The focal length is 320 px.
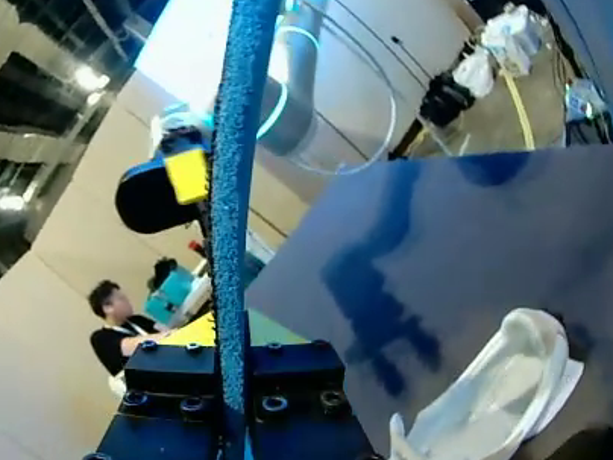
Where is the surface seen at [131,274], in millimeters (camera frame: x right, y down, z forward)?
(-1351, 383, 2243)

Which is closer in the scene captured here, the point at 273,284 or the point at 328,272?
the point at 328,272

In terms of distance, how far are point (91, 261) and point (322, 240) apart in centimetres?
219.4

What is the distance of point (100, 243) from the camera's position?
212.8cm

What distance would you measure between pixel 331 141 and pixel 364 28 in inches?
36.51

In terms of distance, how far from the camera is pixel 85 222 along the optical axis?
2054mm

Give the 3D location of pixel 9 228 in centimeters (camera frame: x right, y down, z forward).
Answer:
(-577.9, 19.6, 435.7)

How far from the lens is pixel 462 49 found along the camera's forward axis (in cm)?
225.5

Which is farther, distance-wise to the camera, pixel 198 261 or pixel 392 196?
pixel 198 261

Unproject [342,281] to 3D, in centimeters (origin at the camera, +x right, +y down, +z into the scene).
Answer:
(7.4, 10.5, 64.6)

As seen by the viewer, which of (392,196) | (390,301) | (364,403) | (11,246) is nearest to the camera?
(364,403)

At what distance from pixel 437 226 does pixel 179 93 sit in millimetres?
1621

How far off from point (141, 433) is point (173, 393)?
0.017 meters

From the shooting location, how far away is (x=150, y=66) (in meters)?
1.474

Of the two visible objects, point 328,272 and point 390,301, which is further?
point 328,272

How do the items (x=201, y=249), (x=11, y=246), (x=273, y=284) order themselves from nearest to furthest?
(x=273, y=284) → (x=201, y=249) → (x=11, y=246)

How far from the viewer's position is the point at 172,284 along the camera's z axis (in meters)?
1.710

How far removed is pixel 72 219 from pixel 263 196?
1.534 meters

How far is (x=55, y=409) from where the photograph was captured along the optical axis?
57.16 inches

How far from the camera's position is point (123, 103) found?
70.83 inches

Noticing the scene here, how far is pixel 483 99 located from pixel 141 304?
3.031 m

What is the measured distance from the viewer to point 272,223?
2291 mm

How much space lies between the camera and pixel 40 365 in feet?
5.164
